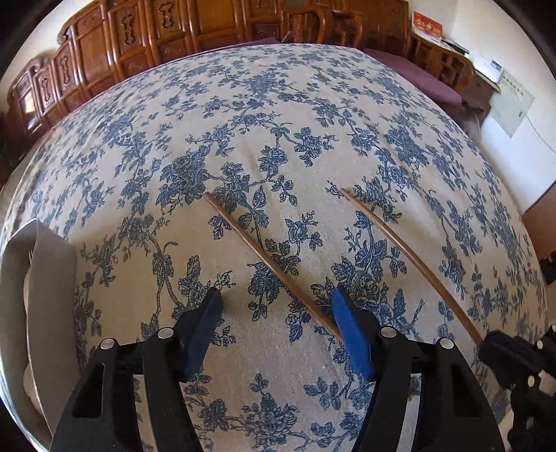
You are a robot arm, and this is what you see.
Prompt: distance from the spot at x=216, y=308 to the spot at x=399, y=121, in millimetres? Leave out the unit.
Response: 286

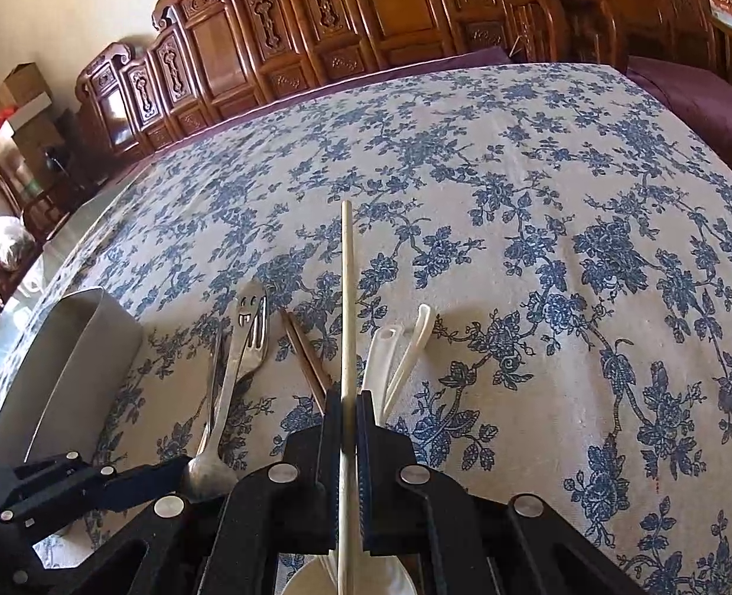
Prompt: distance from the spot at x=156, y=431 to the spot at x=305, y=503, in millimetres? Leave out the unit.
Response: 186

